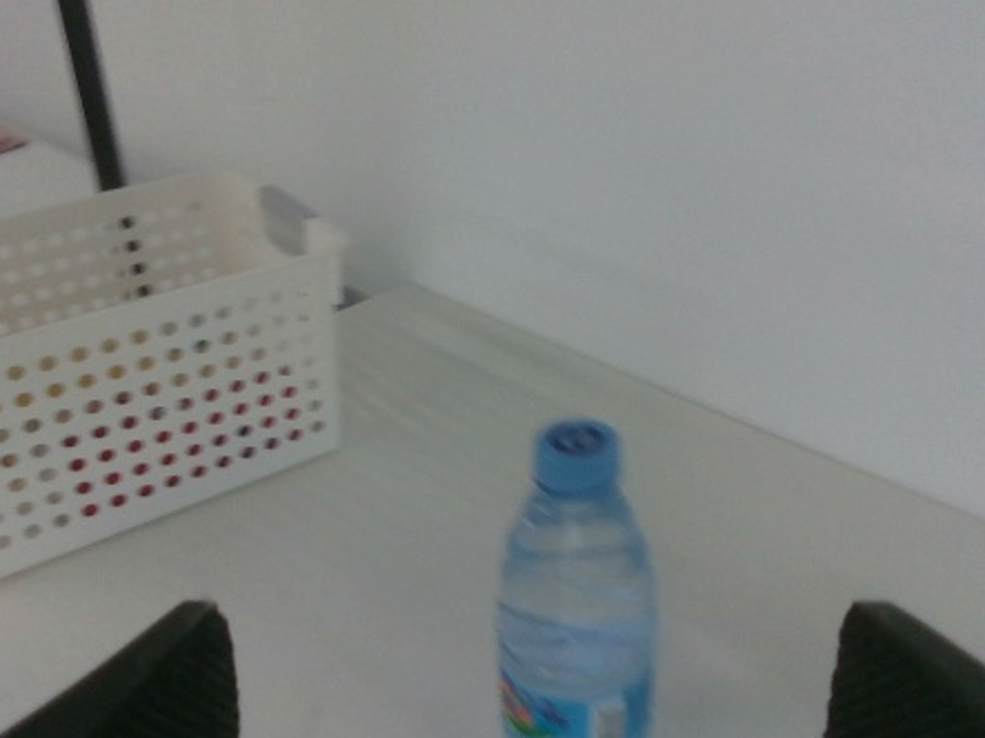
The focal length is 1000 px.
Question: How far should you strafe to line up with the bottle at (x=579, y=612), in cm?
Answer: right by 2.6 cm

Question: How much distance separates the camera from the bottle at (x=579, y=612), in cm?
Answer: 36.5 cm

